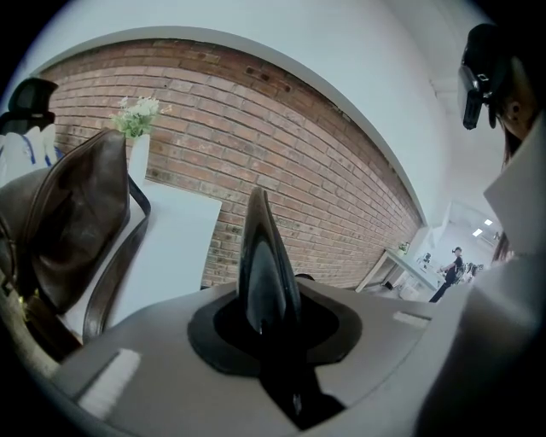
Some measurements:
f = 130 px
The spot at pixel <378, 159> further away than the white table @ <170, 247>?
Yep
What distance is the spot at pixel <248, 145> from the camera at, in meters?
Roughly 0.524 m
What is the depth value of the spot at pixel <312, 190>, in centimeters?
Roughly 69.8 cm
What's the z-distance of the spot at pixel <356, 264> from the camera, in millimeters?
Roughly 1196 mm
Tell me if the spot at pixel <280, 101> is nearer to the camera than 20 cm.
Nope
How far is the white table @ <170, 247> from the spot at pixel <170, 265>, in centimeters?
Roughly 5.0 cm
